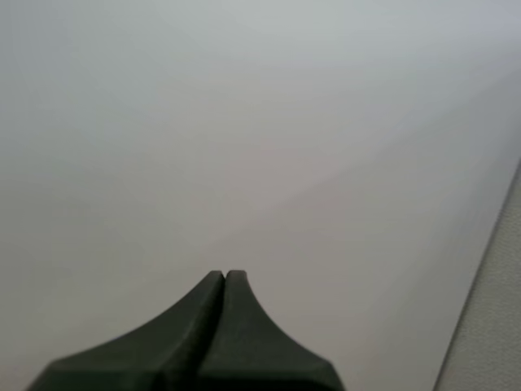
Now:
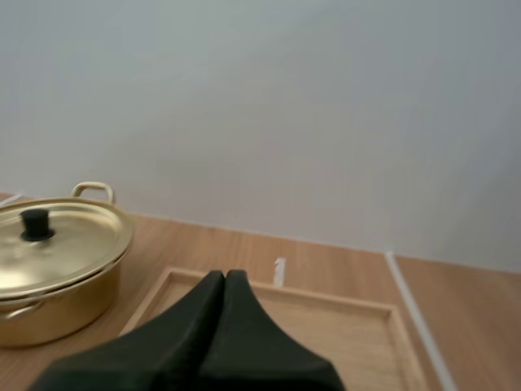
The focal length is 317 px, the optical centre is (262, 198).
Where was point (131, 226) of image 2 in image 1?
out of view
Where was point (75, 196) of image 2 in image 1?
out of view
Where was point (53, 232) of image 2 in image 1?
out of view
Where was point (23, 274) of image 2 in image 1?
out of view
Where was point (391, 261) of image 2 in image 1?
out of view
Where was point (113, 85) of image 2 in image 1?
out of view
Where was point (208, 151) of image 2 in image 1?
out of view
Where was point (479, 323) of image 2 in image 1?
out of view
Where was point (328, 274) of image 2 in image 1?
out of view
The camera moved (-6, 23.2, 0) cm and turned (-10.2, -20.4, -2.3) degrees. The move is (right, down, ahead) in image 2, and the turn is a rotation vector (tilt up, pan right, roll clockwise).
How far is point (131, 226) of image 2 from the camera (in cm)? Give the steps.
In image 1: out of view, so can't triangulate
Depth by eye ≈ 33.4 cm
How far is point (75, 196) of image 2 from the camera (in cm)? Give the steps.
In image 1: out of view, so can't triangulate
Depth by eye ≈ 38.4 cm
